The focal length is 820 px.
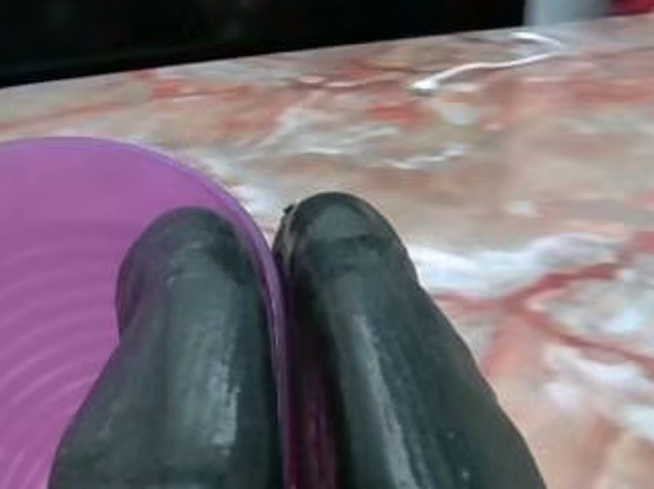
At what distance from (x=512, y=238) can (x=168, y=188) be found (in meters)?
0.367

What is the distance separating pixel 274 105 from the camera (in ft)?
2.382

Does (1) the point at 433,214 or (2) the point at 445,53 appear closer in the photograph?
(1) the point at 433,214

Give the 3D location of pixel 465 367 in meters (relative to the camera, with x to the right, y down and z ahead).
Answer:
(0.012, 0.011, 0.073)

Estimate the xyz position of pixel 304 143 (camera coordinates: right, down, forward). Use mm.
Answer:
(-18, -74, 619)

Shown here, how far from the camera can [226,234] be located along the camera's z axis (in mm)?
89

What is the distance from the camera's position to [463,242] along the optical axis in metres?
0.456

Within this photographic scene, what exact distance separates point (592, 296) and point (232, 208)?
0.326 meters

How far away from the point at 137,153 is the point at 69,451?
55mm

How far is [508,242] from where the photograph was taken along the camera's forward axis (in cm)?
45.4

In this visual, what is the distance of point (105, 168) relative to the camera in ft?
0.373

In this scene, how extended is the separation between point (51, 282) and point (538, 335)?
0.931 ft

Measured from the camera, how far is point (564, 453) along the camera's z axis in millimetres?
297

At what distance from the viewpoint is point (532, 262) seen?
43.1cm

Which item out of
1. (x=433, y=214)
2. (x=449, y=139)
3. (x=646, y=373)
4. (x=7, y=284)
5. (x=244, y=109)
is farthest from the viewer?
(x=244, y=109)

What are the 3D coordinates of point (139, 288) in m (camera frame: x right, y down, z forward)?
(-0.019, 0.004, 0.081)

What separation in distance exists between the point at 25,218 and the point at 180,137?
21.57 inches

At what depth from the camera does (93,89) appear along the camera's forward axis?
0.821 meters

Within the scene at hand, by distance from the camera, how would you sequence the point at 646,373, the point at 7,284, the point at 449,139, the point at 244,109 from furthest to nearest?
the point at 244,109
the point at 449,139
the point at 646,373
the point at 7,284

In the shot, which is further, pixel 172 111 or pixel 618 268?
pixel 172 111

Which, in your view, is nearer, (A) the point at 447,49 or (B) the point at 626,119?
(B) the point at 626,119

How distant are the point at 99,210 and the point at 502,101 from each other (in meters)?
0.617

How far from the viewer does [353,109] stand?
69.6 cm
